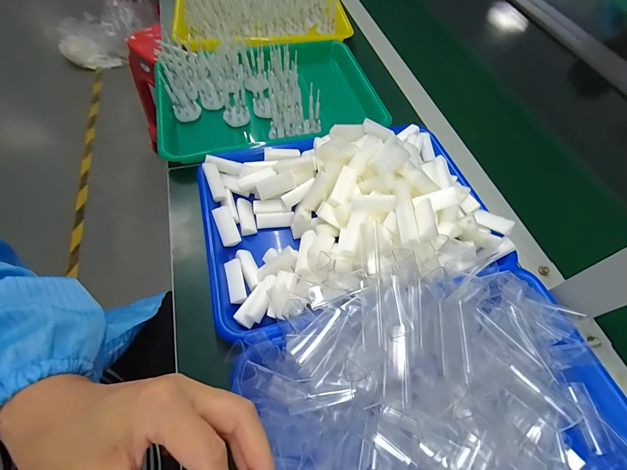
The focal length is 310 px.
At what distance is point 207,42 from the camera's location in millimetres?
547

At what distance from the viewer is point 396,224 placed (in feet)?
1.05

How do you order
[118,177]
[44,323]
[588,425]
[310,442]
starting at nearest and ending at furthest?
1. [44,323]
2. [310,442]
3. [588,425]
4. [118,177]

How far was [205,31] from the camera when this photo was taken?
1.864ft

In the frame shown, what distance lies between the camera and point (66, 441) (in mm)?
158

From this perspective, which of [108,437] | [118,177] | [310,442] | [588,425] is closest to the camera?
[108,437]

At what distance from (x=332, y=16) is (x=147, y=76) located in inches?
27.50

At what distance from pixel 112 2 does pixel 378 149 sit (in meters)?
1.79

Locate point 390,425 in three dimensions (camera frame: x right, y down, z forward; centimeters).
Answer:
(6.3, 15.5, 25.4)

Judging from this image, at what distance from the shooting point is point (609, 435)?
271 millimetres

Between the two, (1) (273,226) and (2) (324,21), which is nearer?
(1) (273,226)

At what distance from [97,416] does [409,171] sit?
0.33m

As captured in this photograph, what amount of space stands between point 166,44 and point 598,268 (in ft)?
1.99

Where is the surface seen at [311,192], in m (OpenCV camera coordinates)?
(-0.002, -0.050, 0.366)

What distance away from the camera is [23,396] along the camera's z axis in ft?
0.61

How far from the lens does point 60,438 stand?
159mm

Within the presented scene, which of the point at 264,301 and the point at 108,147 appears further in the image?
the point at 108,147

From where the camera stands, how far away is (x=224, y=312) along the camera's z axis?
0.31 m

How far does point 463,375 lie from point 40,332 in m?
0.33

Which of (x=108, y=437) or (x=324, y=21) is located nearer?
(x=108, y=437)

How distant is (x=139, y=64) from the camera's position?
39.05 inches

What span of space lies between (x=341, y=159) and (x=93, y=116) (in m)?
1.46

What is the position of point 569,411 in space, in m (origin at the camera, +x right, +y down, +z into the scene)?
(0.226, 0.156, 0.277)
